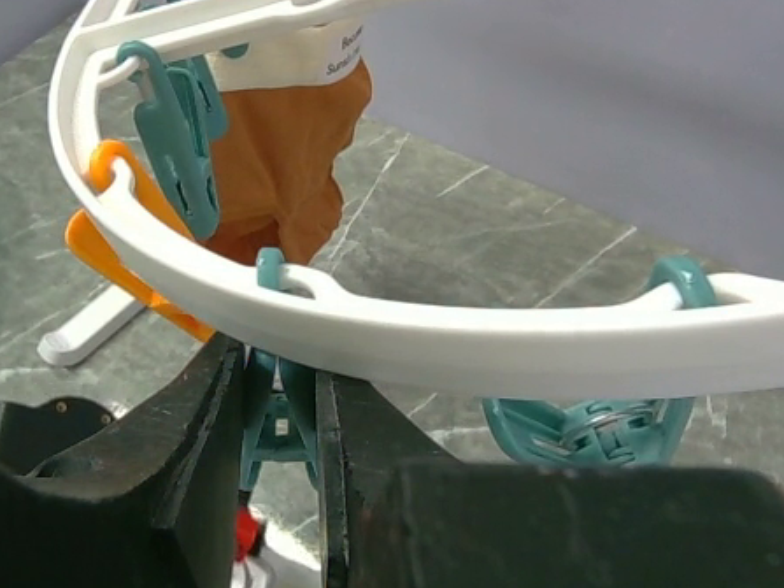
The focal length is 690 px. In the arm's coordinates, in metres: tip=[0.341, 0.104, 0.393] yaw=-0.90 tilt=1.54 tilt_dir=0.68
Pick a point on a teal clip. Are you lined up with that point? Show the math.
Teal clip: at (290, 406)
Spot straight below the gripper: (281, 339)
Offset right in the picture: about 0.004 m
Offset up in the picture: about -0.020 m
Picture right, in the arm's axes = (cos(yaw), sin(yaw)) = (cos(-0.90), sin(-0.90)) = (0.622, -0.783)
Picture up, in the arm's axes = (-sin(yaw), cos(yaw)) = (0.783, 0.622)
Move = offset right * picture right + offset up * picture up = 0.004 * (0.622, -0.783) + (-0.020) * (0.783, 0.622) = (-0.013, -0.016) m
New position = tip + move = (0.341, 0.104) + (-0.013, -0.016) = (0.328, 0.088) m
Distance to move = sqrt((-0.013)^2 + (-0.016)^2) = 0.021 m
Lined up (within 0.02 m)? 0.021 >= 0.02, so no
